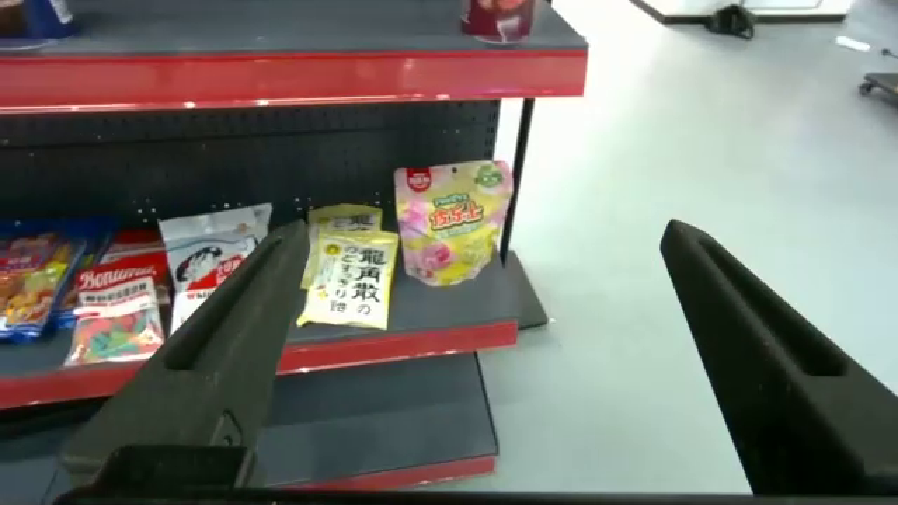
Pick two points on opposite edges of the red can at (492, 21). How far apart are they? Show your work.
Real size ≈ 6.2 cm
Edges: (462, 21), (532, 21)
Apparent size = 532 - 462 = 70 px
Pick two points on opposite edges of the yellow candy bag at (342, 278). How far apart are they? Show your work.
Real size ≈ 12.3 cm
Edges: (313, 275), (390, 285)
Apparent size = √((390 - 313)² + (285 - 275)²) = 78 px
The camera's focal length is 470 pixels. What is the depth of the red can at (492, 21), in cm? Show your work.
Depth = focal length × real size / apparent size = 470 × 6.2 / 70 = 41.6 cm
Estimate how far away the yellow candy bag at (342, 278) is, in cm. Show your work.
Depth = focal length × real size / apparent size = 470 × 12.3 / 78 = 74.1 cm
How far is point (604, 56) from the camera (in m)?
2.808
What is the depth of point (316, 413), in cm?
103.0
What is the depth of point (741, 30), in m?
3.325
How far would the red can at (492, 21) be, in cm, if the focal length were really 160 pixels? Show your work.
Depth = focal length × real size / apparent size = 160 × 6.2 / 70 = 14.2 cm
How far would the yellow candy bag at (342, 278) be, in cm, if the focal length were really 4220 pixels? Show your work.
Depth = focal length × real size / apparent size = 4220 × 12.3 / 78 = 665.5 cm
